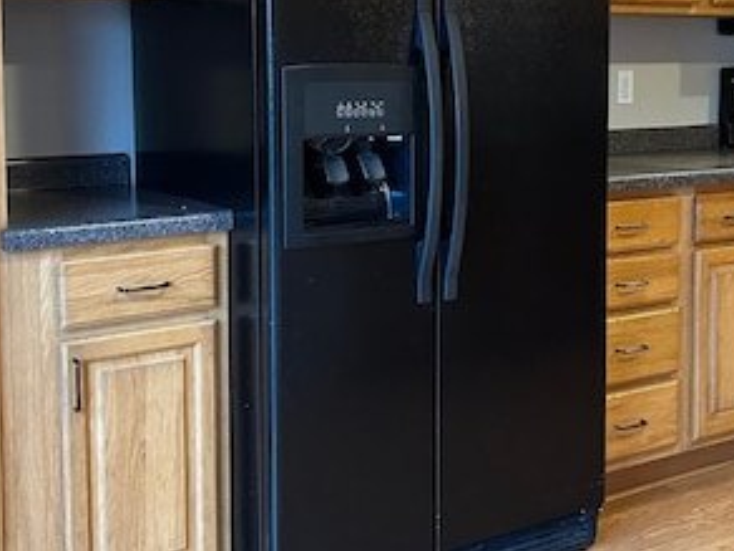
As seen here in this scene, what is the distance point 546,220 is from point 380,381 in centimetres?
54

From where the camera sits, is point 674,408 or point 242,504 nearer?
point 242,504

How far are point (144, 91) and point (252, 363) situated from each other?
2.59 ft

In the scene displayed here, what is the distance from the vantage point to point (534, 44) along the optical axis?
2612mm

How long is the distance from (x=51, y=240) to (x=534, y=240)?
1.05 metres

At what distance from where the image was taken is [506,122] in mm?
2605

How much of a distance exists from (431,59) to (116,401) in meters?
0.94

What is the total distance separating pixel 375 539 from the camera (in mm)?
2633

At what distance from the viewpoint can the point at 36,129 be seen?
2855mm

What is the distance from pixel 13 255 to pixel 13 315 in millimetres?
117

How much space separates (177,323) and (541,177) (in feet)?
2.84

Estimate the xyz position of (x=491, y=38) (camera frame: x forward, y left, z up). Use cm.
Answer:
(255, -27, 52)

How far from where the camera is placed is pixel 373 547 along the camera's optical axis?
2.63m

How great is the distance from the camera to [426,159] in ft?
8.18

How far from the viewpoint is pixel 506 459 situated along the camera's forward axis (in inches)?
109

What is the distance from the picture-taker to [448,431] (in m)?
2.68

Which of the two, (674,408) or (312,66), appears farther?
(674,408)

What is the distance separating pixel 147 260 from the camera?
2.46m

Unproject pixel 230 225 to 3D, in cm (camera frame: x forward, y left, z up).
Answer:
(250, 28, 11)

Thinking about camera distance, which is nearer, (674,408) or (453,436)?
(453,436)

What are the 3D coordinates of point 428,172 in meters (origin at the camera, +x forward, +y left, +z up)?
(2.49, -0.13, 0.22)
